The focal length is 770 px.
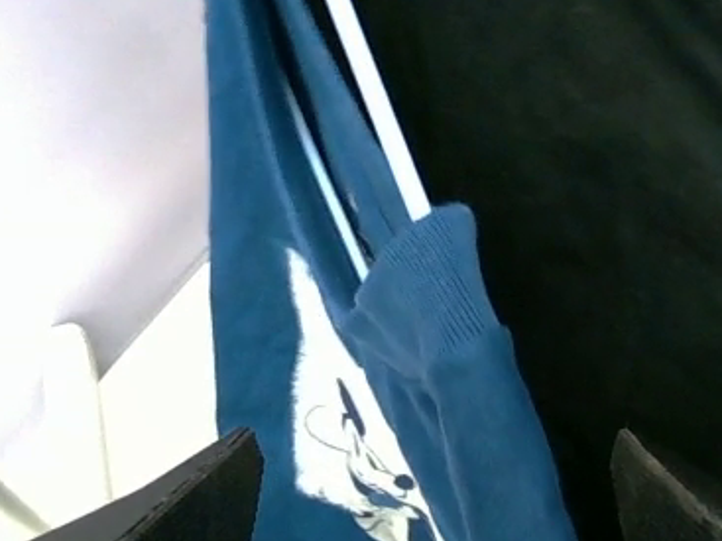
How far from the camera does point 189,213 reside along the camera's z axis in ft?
2.11

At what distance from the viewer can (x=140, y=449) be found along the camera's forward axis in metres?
0.54

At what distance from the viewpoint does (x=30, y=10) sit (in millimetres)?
461

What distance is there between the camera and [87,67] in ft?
1.66

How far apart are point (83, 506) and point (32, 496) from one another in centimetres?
4.7

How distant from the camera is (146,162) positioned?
582 millimetres

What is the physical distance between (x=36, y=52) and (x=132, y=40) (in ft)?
0.23

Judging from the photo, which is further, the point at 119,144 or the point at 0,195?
the point at 119,144

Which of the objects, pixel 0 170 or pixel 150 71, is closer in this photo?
pixel 0 170

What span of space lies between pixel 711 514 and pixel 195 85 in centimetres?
54.7

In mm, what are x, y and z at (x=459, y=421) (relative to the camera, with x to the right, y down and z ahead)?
(15, 23, 116)

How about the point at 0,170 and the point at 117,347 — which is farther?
the point at 117,347

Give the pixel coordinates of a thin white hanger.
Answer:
(374, 89)

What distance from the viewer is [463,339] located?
0.12 meters

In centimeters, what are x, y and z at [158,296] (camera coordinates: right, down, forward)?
(-15.7, 2.1, 62.0)

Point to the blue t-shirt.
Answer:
[467, 528]

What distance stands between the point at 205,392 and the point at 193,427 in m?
0.03

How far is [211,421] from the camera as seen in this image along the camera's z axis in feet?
1.80

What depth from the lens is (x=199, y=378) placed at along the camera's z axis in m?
0.57
